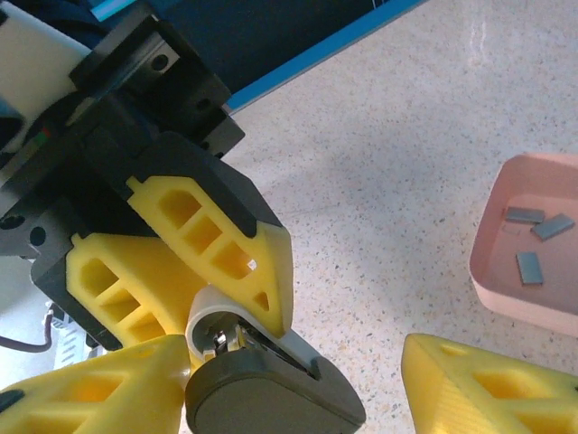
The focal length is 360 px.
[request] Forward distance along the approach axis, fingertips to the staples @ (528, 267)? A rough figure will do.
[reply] approx. 0.15 metres
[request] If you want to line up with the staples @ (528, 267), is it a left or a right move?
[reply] right
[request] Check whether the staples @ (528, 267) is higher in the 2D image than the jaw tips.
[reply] yes
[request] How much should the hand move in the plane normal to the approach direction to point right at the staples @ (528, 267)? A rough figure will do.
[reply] right: 0.18 metres / down: 0.08 metres
